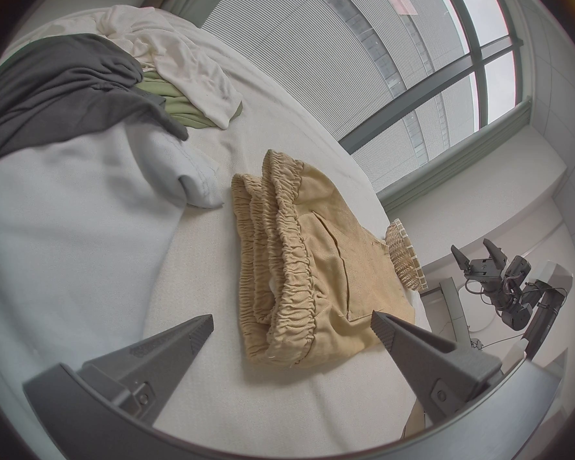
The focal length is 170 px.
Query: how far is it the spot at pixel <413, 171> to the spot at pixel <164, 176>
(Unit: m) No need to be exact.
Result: The real-world distance between the spot at pixel <413, 171> and the spot at pixel <164, 176> is approximately 2.12 meters.
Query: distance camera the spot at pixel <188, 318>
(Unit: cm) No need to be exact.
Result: The camera sees the spot at pixel <188, 318> at a depth of 8 centimeters.
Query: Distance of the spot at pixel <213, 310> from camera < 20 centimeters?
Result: Yes
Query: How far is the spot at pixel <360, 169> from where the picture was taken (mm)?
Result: Looking through the camera, the spot at pixel <360, 169> is about 1238 millimeters away.
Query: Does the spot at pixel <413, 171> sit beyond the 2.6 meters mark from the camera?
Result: No
